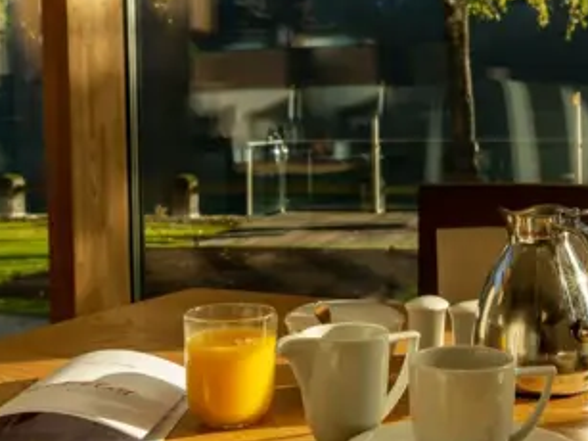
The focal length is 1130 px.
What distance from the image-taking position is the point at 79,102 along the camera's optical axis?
10.9 feet

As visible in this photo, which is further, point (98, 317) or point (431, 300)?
point (98, 317)

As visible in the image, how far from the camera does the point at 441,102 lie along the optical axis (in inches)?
127

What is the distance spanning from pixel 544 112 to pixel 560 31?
0.73 feet

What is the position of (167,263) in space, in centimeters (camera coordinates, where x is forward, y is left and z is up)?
(362, 39, -13)

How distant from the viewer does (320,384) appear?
1.03m

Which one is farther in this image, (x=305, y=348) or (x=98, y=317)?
(x=98, y=317)

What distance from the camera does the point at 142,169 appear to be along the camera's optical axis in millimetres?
3587

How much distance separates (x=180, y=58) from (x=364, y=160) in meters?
0.68

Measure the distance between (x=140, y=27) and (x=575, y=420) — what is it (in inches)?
105

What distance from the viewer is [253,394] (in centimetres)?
114

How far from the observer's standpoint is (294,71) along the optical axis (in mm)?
3450

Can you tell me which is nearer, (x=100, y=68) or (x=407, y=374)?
(x=407, y=374)

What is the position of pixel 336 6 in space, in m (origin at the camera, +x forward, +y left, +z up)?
(3.37, -0.13, 0.64)

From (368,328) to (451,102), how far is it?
2.21m

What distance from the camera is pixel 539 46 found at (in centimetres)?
303

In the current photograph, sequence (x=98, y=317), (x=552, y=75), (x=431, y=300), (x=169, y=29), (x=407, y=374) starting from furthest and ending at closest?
(x=169, y=29) > (x=552, y=75) > (x=98, y=317) > (x=431, y=300) > (x=407, y=374)

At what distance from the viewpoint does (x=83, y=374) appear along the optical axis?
121cm

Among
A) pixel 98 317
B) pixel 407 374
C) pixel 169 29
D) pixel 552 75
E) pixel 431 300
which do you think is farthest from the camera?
pixel 169 29

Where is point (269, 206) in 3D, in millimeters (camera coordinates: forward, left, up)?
(3570, 75, 46)

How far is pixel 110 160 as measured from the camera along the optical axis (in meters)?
3.43

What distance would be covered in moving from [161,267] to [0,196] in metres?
0.62

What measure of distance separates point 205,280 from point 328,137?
63cm
